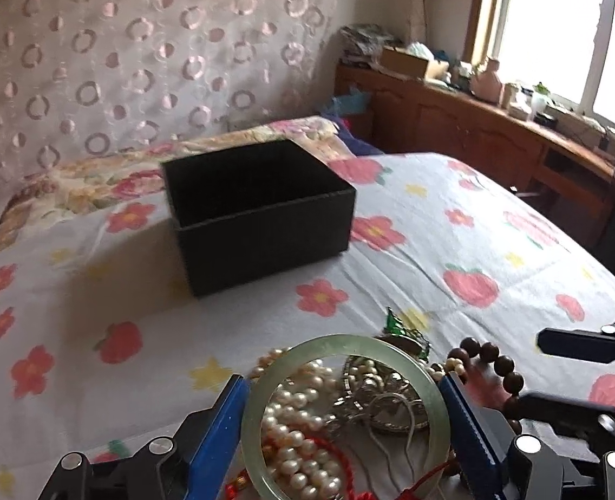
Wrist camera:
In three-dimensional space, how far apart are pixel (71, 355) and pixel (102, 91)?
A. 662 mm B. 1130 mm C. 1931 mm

C

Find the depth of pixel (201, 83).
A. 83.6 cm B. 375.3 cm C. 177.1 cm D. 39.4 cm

C

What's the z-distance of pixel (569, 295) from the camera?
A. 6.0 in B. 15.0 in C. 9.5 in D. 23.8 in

C

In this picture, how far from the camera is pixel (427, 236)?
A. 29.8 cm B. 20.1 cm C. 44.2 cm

A

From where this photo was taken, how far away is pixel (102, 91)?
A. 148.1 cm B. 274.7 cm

A

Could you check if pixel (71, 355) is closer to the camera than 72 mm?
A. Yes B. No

B

